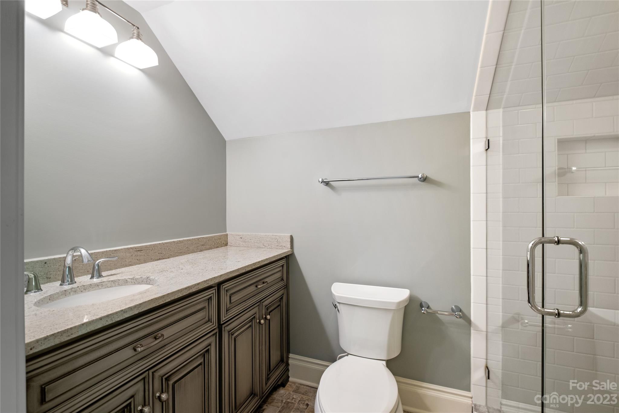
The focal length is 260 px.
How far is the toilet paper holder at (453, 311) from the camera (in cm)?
146.9
